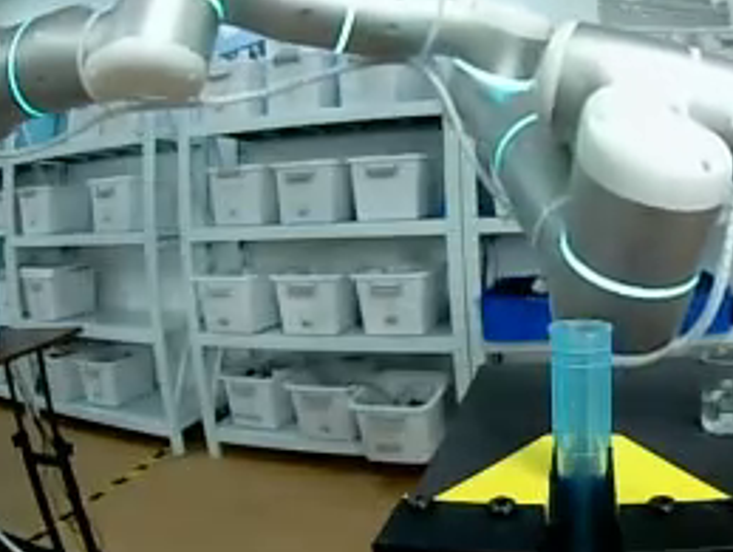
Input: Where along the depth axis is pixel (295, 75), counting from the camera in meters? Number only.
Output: 2.2
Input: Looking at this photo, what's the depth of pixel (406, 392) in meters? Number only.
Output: 2.3
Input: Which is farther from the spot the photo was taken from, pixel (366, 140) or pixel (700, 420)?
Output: pixel (366, 140)
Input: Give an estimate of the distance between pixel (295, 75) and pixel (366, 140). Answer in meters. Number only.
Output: 0.5
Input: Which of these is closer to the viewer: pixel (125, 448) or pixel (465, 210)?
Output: pixel (465, 210)
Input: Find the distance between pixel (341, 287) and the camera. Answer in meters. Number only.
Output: 2.3
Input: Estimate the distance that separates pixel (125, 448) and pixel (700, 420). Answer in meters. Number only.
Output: 2.7
